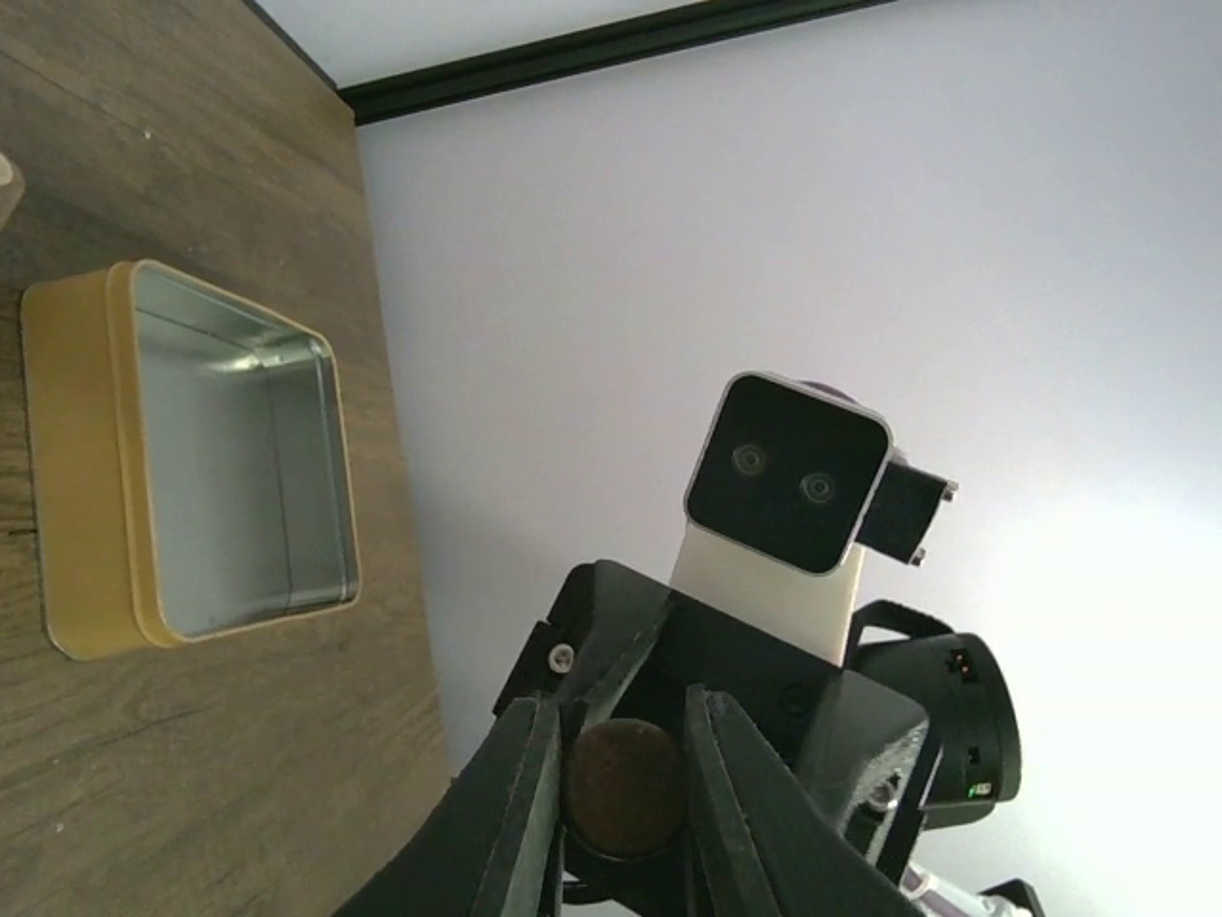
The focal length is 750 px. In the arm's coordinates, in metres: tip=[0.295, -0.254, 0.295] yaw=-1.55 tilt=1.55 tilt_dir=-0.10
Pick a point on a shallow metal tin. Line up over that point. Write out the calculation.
Shallow metal tin: pixel (197, 396)
Where the gripper would land: (623, 737)
Offset right in the picture: about 0.069 m, ignoring height (the point only appears left of the landing spot because of the viewpoint)
Offset up in the picture: about 0.344 m
Picture right, in the arm's axes = (cos(yaw), sin(yaw)) = (cos(-1.55), sin(-1.55)) = (0.021, -1.000)
Picture up, in the arm's axes = (-sin(yaw), cos(yaw)) = (1.000, 0.021)
Move = offset right * picture right + offset up * picture up = 0.069 * (0.021, -1.000) + 0.344 * (1.000, 0.021) = (0.345, -0.062) m
New position = tip + move = (0.295, -0.254) + (0.345, -0.062) = (0.640, -0.316) m
Distance to move = sqrt(0.345^2 + (-0.062)^2) = 0.351 m
Lined up before moving (within 0.02 m)? 0.351 >= 0.02, so no
